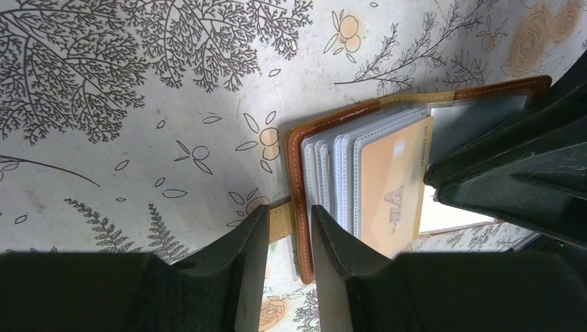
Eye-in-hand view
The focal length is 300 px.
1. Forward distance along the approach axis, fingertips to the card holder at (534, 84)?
6.1 cm.
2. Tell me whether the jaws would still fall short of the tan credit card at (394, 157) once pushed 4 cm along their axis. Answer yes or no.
No.
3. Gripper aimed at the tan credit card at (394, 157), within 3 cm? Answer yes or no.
No.
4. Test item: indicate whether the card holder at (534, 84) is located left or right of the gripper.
Right.
